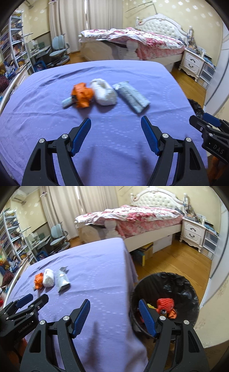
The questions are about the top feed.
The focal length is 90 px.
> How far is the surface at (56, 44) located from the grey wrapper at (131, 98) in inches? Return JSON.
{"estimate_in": 100.0}
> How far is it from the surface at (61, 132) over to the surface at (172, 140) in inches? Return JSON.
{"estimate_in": 7.1}
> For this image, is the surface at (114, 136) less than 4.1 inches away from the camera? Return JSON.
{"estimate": false}
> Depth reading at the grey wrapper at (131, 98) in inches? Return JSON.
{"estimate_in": 6.9}
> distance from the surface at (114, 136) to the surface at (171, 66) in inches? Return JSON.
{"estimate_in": 68.2}
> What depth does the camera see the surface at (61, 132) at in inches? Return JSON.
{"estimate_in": 5.4}
